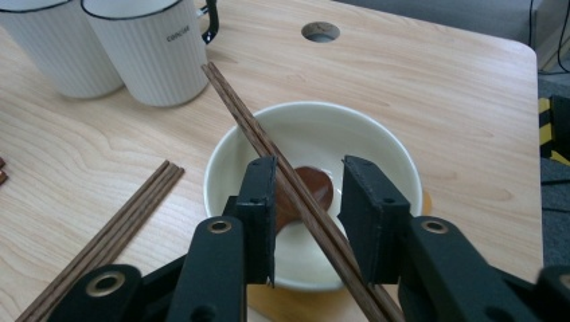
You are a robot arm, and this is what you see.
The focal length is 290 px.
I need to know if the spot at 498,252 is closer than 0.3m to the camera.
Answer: yes
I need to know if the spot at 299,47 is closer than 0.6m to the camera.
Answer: yes
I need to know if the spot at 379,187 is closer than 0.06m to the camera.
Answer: no
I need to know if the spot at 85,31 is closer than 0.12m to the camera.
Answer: no
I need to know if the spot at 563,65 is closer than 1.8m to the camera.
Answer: yes
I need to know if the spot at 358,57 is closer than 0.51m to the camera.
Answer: yes
